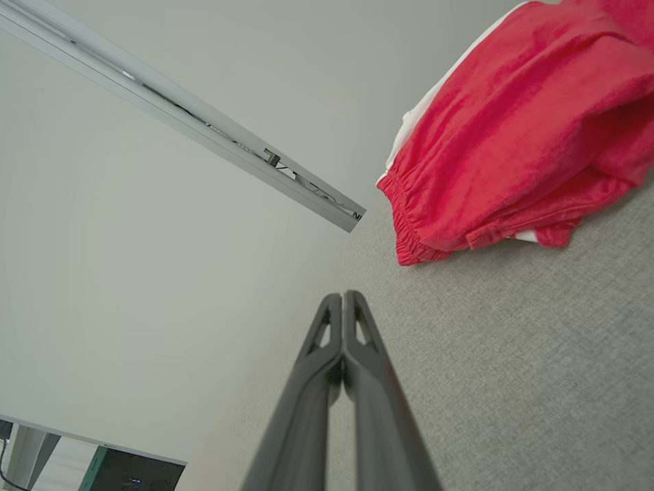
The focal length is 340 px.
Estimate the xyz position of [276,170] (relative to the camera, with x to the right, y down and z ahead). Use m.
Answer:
(-0.106, -0.157, 0.731)

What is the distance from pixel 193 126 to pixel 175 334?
1.663 ft

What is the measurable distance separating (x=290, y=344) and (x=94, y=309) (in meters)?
0.624

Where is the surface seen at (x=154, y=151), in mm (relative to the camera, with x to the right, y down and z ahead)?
(-341, -186, 690)

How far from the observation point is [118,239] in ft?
2.456

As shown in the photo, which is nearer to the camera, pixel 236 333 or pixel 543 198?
pixel 543 198

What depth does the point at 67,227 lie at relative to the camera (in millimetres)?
729

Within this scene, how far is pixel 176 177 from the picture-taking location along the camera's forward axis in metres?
0.713

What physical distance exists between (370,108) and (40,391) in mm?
1114

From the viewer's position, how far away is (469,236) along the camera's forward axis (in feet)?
0.622

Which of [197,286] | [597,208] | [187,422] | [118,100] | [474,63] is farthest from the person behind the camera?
[187,422]

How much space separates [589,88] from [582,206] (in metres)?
0.056

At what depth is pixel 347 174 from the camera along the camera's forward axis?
0.747m

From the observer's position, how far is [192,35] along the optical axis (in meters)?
0.626

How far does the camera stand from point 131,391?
2.992 feet

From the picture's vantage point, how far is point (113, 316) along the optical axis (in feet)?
2.687

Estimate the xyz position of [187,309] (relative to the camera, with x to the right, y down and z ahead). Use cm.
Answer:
(-34.4, 15.8, 82.9)

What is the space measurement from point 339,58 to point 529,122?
0.565m

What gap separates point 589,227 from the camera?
6.81 inches

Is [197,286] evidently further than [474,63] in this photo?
Yes

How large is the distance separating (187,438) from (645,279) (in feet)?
3.913

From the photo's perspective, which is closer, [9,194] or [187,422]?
[9,194]

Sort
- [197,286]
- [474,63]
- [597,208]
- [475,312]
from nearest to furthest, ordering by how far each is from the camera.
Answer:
[597,208], [475,312], [474,63], [197,286]
